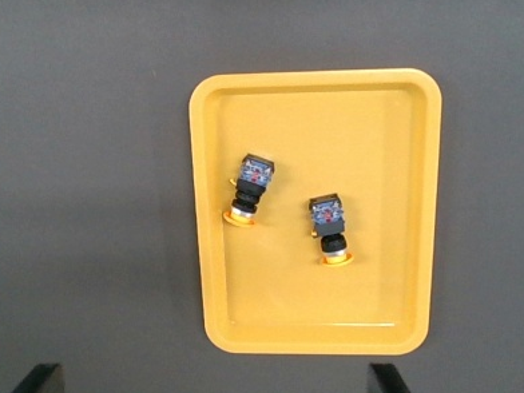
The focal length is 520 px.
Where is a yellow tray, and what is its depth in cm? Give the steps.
Pixel: (350, 134)
Edges: (315, 72), (315, 353)
Size in pixels = 353 - 72 = 281 px
True size ≈ 33.2 cm
Depth = focal length · true size / size in pixels = 520 · 33.2 / 281 = 61.4 cm
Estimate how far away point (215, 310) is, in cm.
63.5
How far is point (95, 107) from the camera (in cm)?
60.2
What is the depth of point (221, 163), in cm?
60.2
